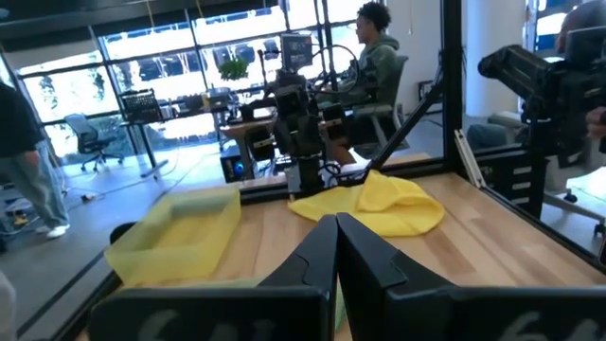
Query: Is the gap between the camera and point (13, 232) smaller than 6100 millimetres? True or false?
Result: true
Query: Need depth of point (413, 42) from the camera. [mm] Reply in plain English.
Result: From the lens, point (413, 42) is about 4035 millimetres away.
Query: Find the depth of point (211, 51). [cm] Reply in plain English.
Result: Relative to the camera, point (211, 51) sits at a depth of 394.3 centimetres.
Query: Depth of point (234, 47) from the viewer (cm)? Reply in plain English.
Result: The camera sees point (234, 47) at a depth of 393.1 centimetres.
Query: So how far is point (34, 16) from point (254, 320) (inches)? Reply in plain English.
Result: The real-world distance between point (34, 16) and point (254, 320) is approximately 211.7 inches.
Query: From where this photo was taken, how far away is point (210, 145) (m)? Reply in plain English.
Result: Along the camera's viewing axis, point (210, 145) is 4.301 metres out.
